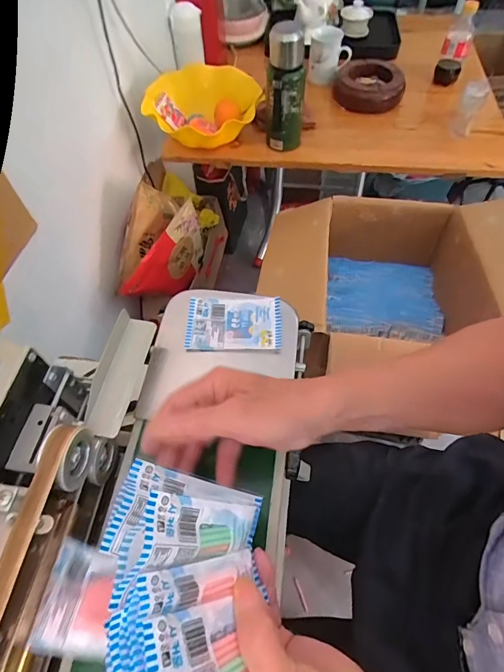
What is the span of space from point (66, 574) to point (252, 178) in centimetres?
157.4

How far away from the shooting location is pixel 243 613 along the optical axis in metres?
0.23

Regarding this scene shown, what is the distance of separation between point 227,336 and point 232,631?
259mm

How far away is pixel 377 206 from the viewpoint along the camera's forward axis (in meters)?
0.83

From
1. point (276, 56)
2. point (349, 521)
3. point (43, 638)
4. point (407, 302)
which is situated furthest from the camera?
point (407, 302)

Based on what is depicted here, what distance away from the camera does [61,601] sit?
0.929 ft

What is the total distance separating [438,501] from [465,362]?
201 millimetres

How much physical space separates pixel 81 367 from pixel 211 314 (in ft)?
0.91

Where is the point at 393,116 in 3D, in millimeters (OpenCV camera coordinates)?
(351, -545, 967)

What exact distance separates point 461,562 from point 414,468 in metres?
0.10

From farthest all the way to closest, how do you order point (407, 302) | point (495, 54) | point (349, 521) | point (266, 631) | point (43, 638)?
point (495, 54)
point (407, 302)
point (349, 521)
point (43, 638)
point (266, 631)

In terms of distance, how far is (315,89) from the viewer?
97.8 cm

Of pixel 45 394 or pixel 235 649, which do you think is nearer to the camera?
pixel 235 649

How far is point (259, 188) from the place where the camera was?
1.63 metres

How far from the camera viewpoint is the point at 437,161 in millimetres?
840

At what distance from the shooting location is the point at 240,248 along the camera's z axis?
1.43 metres

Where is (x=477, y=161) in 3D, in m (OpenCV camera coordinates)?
(0.496, -0.384, 0.859)

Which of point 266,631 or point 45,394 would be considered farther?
point 45,394

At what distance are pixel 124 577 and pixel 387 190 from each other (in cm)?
136.3

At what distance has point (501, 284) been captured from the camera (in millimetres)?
646

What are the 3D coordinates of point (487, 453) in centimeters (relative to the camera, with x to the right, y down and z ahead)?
(27.3, 13.7, 45.3)

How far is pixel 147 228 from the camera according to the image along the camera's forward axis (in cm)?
84.5

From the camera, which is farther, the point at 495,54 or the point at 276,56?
the point at 495,54
